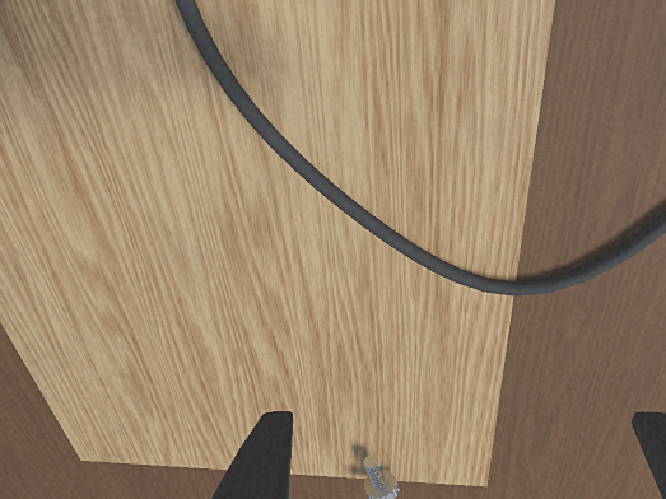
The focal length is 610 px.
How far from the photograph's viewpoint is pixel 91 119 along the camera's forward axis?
23.6 cm

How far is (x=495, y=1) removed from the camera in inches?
7.58

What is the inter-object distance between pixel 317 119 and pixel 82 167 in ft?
0.334

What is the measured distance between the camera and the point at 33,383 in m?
0.348

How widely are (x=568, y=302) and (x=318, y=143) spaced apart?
12.9 centimetres

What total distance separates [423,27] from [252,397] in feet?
0.707

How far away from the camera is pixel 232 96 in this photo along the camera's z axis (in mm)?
216

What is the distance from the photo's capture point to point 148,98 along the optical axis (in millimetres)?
227

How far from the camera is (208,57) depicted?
0.208 m

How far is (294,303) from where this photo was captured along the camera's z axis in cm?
28.4

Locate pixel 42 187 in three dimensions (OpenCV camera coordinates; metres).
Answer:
(-0.124, -0.026, 0.259)

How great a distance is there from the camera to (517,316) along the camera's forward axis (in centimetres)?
27.3

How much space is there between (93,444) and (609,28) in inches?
14.12

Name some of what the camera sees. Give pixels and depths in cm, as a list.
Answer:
- bolt (380, 483): 34.5 cm

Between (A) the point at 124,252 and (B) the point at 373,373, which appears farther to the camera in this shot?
(B) the point at 373,373

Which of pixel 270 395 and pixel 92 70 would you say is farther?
pixel 270 395

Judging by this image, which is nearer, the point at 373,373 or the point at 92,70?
the point at 92,70

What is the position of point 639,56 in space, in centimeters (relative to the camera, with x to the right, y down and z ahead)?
(9.9, -6.2, 19.8)
